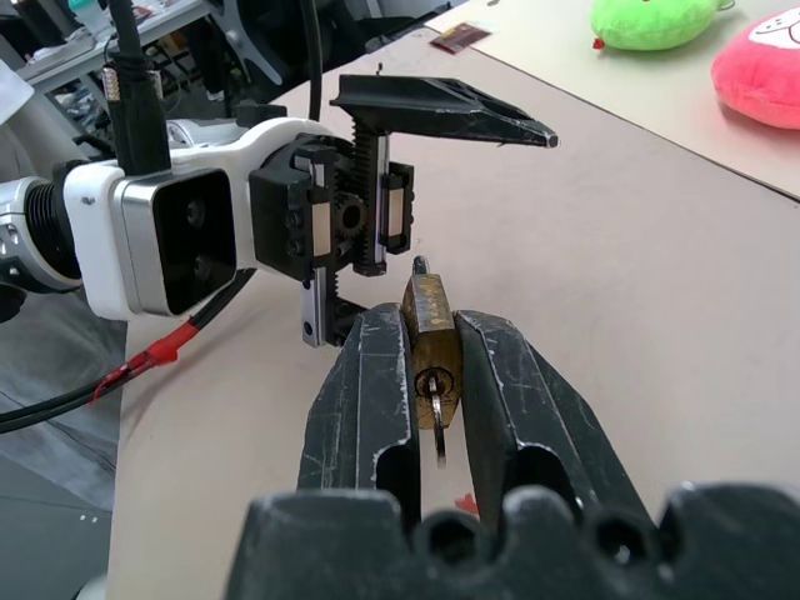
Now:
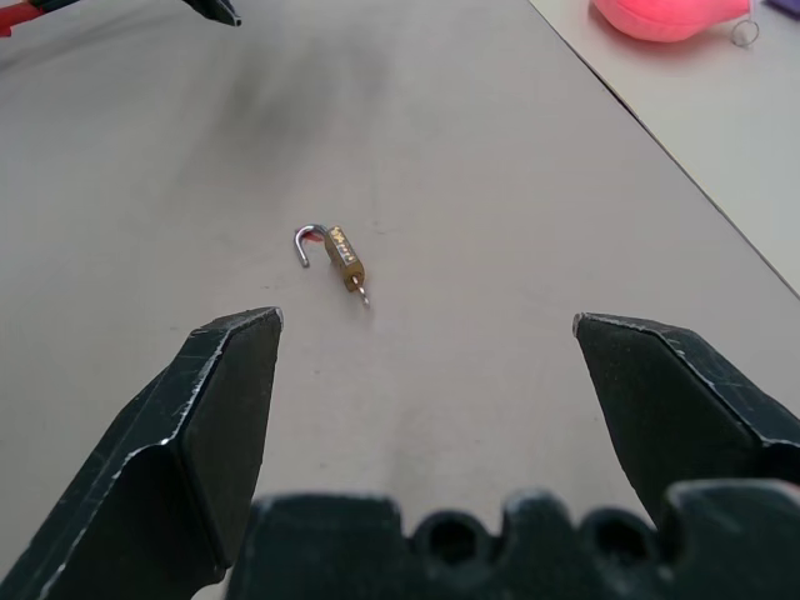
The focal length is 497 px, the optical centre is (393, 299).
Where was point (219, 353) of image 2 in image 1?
on the gripper
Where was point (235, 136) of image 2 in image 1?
hidden
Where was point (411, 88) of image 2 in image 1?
[540, 265]
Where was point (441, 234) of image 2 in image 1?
[646, 465]
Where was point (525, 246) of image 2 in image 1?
[781, 464]
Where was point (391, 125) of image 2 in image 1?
[531, 319]
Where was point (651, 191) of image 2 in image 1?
out of view
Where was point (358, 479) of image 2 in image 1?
out of view
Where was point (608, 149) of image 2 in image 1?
out of view
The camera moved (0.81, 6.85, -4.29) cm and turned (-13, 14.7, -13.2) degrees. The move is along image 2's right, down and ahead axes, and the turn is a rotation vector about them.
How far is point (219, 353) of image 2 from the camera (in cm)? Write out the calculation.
In image 1: it moves with the camera, so can't triangulate
Depth by eye ≈ 7.1 cm
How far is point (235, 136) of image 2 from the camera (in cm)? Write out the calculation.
In image 1: hidden, so can't triangulate
Depth by eye ≈ 30.4 cm
